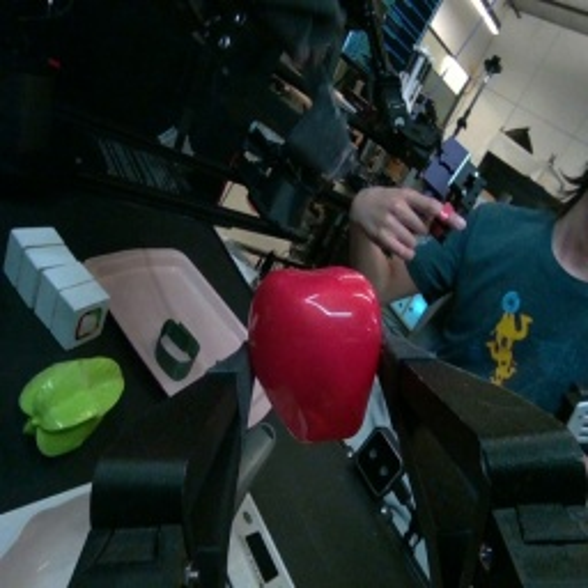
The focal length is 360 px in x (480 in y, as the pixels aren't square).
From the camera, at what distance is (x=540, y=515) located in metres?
0.069

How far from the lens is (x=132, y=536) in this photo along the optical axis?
2.73 inches

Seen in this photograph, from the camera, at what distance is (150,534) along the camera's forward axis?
0.227ft

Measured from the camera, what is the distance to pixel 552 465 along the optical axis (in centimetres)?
7.0

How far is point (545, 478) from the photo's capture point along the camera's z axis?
0.069 meters
